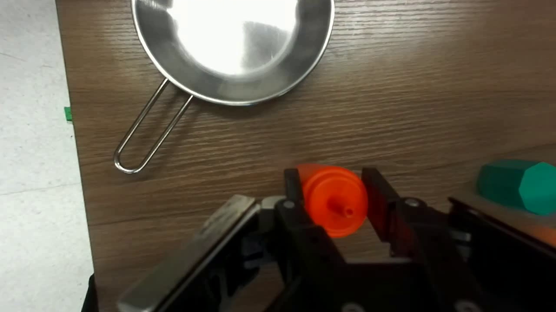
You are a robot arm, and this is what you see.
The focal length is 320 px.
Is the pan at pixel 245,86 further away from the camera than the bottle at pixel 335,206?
Yes
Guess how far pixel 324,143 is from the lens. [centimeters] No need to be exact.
Approx. 26 centimeters
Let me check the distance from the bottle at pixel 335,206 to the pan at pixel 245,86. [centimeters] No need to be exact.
Approx. 14 centimeters
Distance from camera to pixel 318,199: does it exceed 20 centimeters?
No
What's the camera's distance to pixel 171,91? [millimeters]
Approx. 243 millimeters
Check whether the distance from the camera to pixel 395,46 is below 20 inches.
Yes
